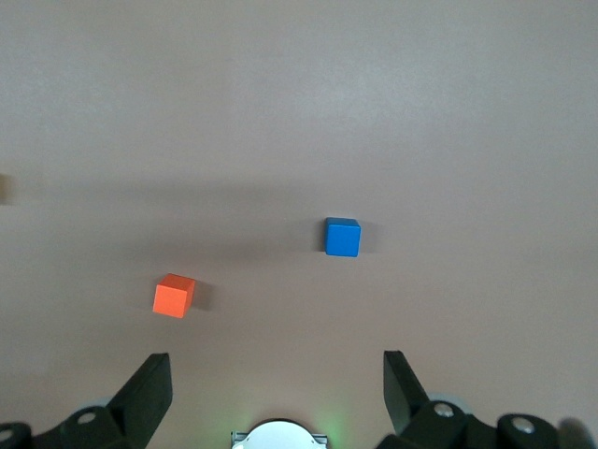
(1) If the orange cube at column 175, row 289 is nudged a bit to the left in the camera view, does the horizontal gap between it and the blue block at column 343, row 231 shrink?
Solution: no
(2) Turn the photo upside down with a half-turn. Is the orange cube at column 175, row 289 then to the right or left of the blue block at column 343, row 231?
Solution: right
